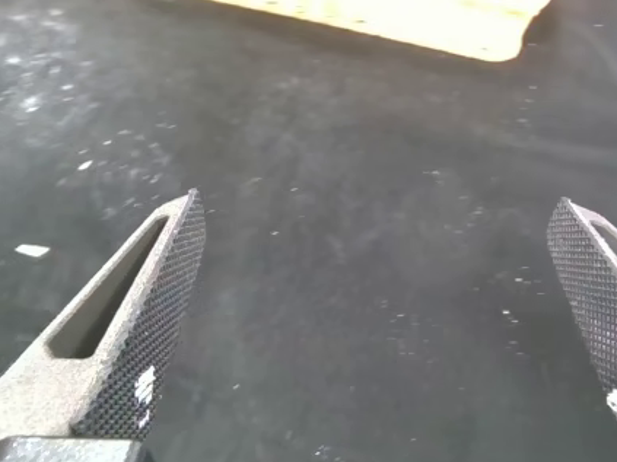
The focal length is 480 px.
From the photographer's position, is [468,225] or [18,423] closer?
[18,423]

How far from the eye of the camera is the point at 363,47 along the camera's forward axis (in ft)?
1.429

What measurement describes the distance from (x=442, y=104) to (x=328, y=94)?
0.101 m

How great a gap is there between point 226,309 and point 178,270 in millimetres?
238

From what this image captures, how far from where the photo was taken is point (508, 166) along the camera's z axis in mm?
392

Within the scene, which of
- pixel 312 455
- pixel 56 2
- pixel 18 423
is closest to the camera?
pixel 18 423

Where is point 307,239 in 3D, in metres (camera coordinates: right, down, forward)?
(0.000, 0.007, 0.367)

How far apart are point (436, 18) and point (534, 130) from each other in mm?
131

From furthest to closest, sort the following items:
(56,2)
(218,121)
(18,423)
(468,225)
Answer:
(56,2)
(218,121)
(468,225)
(18,423)

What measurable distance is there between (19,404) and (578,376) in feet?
1.180

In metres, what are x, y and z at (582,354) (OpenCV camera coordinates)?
(0.204, 0.092, 0.336)

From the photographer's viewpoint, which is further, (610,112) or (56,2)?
(56,2)

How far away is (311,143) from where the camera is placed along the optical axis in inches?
15.64

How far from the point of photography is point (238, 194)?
38.0cm

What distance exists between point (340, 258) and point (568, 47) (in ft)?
1.023

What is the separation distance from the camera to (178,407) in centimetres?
32.0

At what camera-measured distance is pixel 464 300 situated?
35.0cm

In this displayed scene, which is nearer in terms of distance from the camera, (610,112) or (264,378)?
(264,378)

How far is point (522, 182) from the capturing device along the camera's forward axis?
38.7 cm

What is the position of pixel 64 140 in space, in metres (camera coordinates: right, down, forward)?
(-0.196, -0.073, 0.395)

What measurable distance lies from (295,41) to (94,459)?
42.2 centimetres

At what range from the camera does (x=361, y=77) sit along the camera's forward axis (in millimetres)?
423

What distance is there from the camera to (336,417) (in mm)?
319
